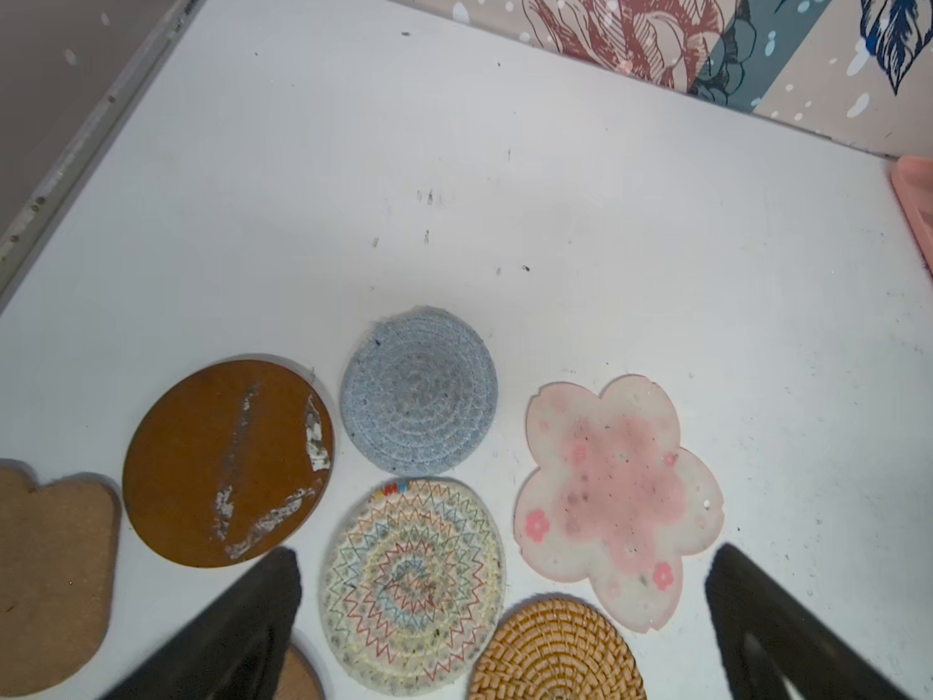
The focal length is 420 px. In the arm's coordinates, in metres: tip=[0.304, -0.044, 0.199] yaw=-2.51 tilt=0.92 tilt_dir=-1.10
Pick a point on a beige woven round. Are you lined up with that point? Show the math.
Beige woven round: pixel (559, 659)
Where the gripper would land if lowered vertically: (431, 547)
Offset right in the picture ≈ 0.078 m
Offset up in the picture ≈ -0.056 m
Picture right, in the arm's axes = (cos(yaw), sin(yaw)) = (cos(-2.51), sin(-2.51)) = (-0.807, -0.590)
Picture up, in the arm's axes = (-sin(yaw), cos(yaw)) = (0.590, -0.807)
Move = offset right · picture right + offset up · picture up = 0.078 · (-0.807, -0.590) + (-0.056) · (0.590, -0.807) = (-0.096, -0.001) m
Target = tip + move = (0.304, -0.044) + (-0.096, -0.001) = (0.208, -0.045) m
Distance to move = √((-0.096)² + (-0.001)²) = 0.096 m
Lined up (within 0.02 m)? 0.096 ≥ 0.02, so no
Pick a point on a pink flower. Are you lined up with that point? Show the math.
Pink flower: pixel (538, 523)
Where the gripper would land if lowered vertically: (431, 547)
Offset right in the picture ≈ 0.069 m
Offset up in the picture ≈ 0.013 m
Picture right, in the arm's axes = (cos(yaw), sin(yaw)) = (cos(-2.51), sin(-2.51)) = (-0.807, -0.590)
Picture up, in the arm's axes = (-sin(yaw), cos(yaw)) = (0.590, -0.807)
Move = offset right · picture right + offset up · picture up = 0.069 · (-0.807, -0.590) + 0.013 · (0.590, -0.807) = (-0.048, -0.051) m
Target = tip + move = (0.304, -0.044) + (-0.048, -0.051) = (0.256, -0.095) m
Distance to move = √((-0.048)² + (-0.051)²) = 0.070 m
Lined up (within 0.02 m)? 0.070 ≥ 0.02, so no
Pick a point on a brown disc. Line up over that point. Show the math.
Brown disc: pixel (233, 445)
Where the gripper would land if lowered vertically: (431, 547)
Offset right in the picture ≈ -0.120 m
Offset up in the picture ≈ 0.052 m
Picture right, in the arm's axes = (cos(yaw), sin(yaw)) = (cos(-2.51), sin(-2.51)) = (-0.807, -0.590)
Picture up, in the arm's axes = (-sin(yaw), cos(yaw)) = (0.590, -0.807)
Move = offset right · picture right + offset up · picture up = -0.120 · (-0.807, -0.590) + 0.052 · (0.590, -0.807) = (0.128, 0.029) m
Target = tip + move = (0.304, -0.044) + (0.128, 0.029) = (0.432, -0.015) m
Distance to move = √(0.128² + 0.029²) = 0.131 m
Lined up before the move (within 0.02 m)? 0.131 ≥ 0.02, so no
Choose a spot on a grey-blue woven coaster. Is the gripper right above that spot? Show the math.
Grey-blue woven coaster: pixel (421, 382)
Where the gripper would land if lowered vertically: (431, 547)
Offset right in the picture ≈ -0.012 m
Offset up in the picture ≈ 0.097 m
Picture right, in the arm's axes = (cos(yaw), sin(yaw)) = (cos(-2.51), sin(-2.51)) = (-0.807, -0.590)
Picture up, in the arm's axes = (-sin(yaw), cos(yaw)) = (0.590, -0.807)
Move = offset right · picture right + offset up · picture up = -0.012 · (-0.807, -0.590) + 0.097 · (0.590, -0.807) = (0.067, -0.071) m
Target = tip + move = (0.304, -0.044) + (0.067, -0.071) = (0.371, -0.115) m
Distance to move = √(0.067² + (-0.071)²) = 0.098 m
Lined up (within 0.02 m)? 0.098 ≥ 0.02, so no
